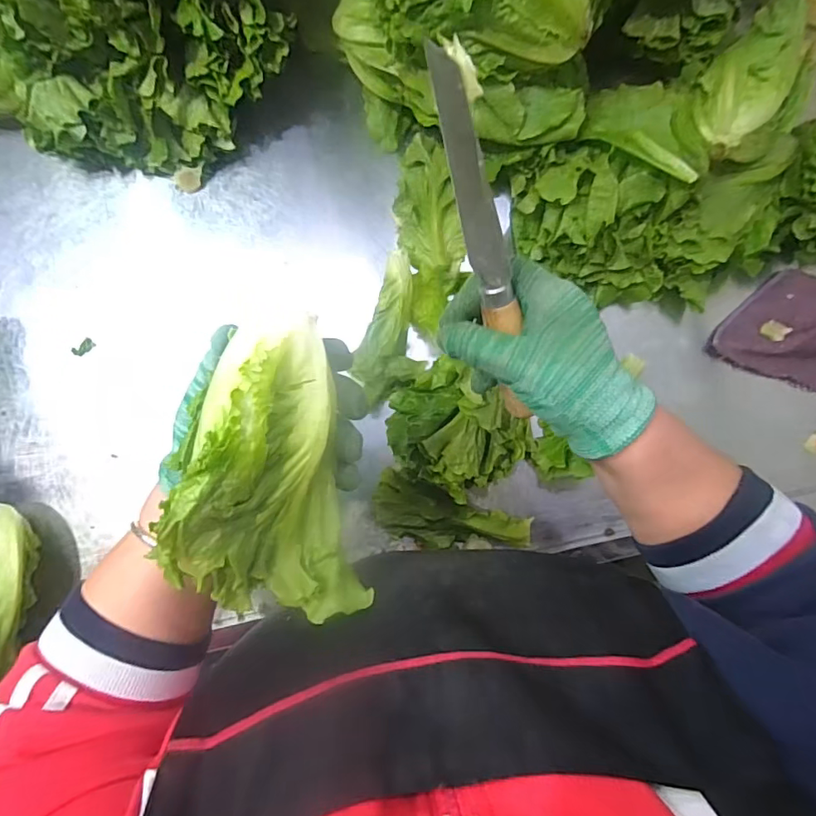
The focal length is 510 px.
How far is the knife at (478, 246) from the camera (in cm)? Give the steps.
Edge pixels: (440, 47), (528, 418)
Physical size parallel to the image plane ~ 20.0 cm
Size in pixels = sqrt((528 - 440)**2 + (418 - 47)**2) = 381 px
Distance = focal length * physical size / size in pixels = 510 * 20.0 / 381 = 26.8 cm
